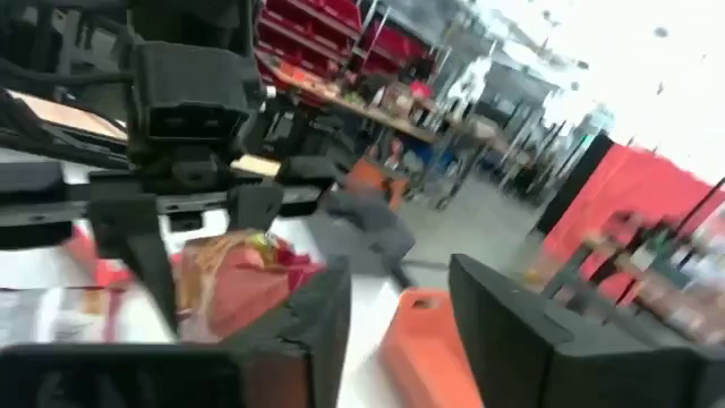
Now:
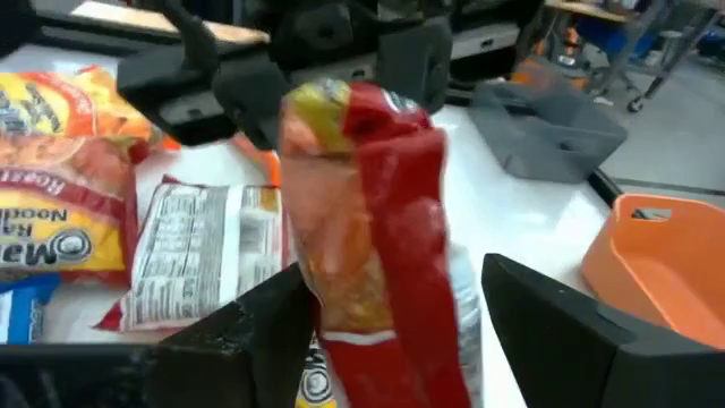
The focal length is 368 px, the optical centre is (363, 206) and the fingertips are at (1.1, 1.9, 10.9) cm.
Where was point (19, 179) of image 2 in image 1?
out of view
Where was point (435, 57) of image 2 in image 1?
[271, 204]
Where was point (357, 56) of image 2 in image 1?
[210, 192]
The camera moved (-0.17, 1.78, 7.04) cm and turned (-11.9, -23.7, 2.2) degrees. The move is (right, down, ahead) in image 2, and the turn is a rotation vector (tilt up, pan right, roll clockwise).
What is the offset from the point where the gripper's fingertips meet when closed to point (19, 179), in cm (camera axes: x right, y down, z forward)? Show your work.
Same point in image 1: out of view, so can't triangulate
Depth: about 22.4 cm
Right of the camera: about -21.2 cm
Down from the camera: about -1.7 cm
From the fingertips = (right, down, depth) - fingertips = (-21.2, -1.7, 22.4) - (1.1, 1.9, 10.9) = (-22.3, -3.6, 11.5) cm
Between the fingers? no
